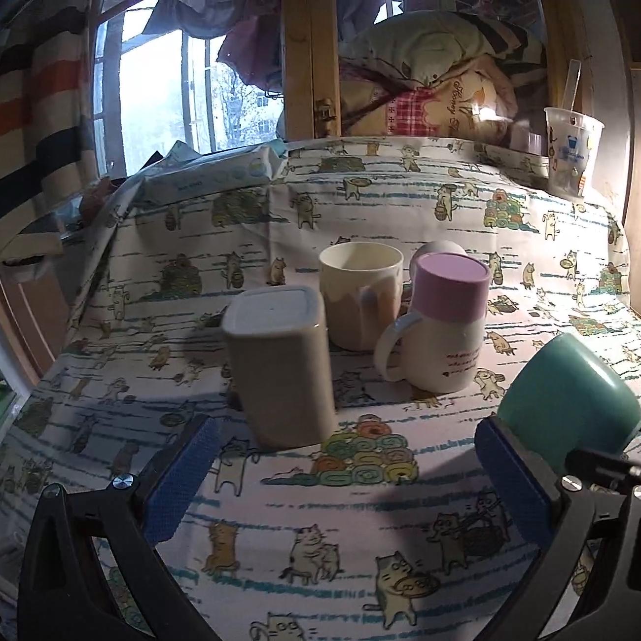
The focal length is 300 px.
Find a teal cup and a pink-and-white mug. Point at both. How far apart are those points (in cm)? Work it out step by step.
Teal cup: pixel (567, 401), depth ≈ 13.3 cm
Pink-and-white mug: pixel (441, 332), depth ≈ 23.1 cm
Offset in the image plane ≈ 6.2 cm
Depth offset = 23.1 − 13.3 = 9.8 cm
Straight-line distance = √(offset in the image plane² + depth offset²) = √(6.2² + 9.8²) = 11.6 cm
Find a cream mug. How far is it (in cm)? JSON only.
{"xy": [359, 274], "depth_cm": 25.5}
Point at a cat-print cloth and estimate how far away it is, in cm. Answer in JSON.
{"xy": [380, 530], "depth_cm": 16.0}
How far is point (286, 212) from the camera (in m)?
0.39
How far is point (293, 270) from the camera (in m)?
0.41
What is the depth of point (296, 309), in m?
0.18
